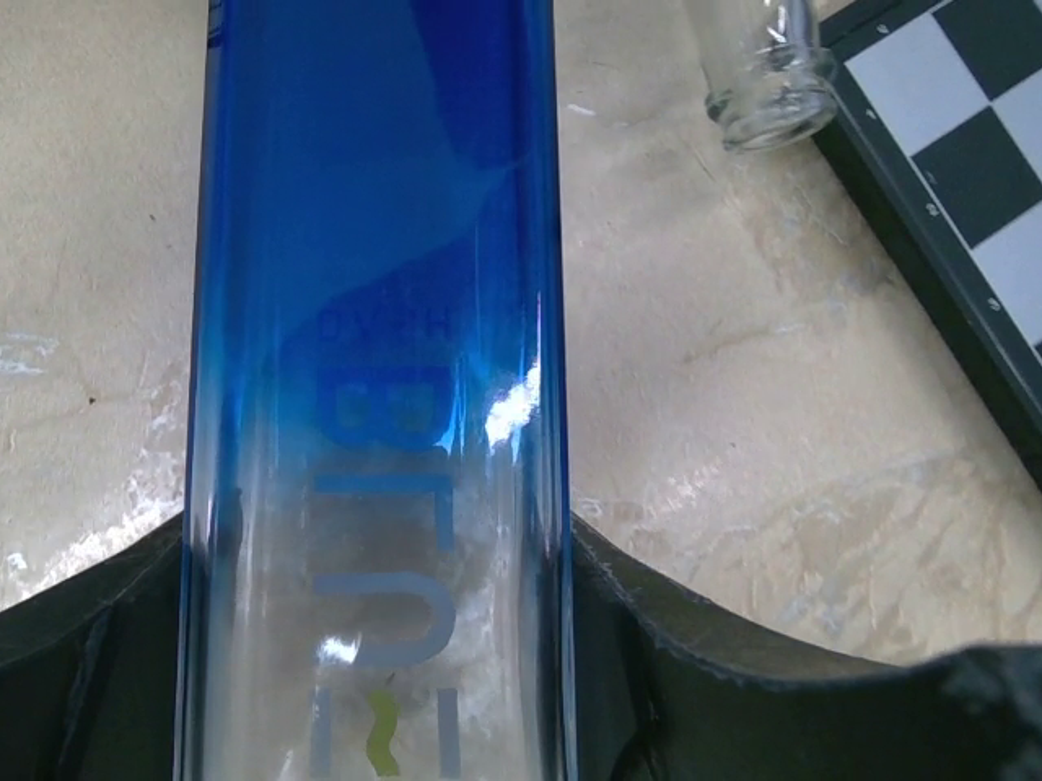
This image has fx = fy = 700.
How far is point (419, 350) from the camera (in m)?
0.11
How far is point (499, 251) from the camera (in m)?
0.11
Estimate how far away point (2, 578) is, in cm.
19.6
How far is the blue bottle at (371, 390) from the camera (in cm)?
10.8
